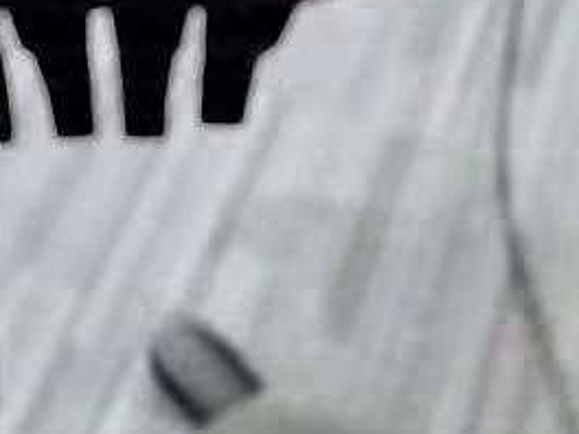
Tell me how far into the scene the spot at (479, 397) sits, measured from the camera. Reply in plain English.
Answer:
That's 63.7 centimetres.
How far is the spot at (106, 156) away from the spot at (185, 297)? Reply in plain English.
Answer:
About 17.8 centimetres.
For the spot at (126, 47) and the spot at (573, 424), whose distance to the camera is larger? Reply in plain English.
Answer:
Looks like the spot at (573, 424).
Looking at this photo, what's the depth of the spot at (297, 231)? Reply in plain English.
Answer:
Roughly 68.1 centimetres.
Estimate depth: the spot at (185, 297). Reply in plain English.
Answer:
The camera is 64.9 centimetres from the spot at (185, 297).
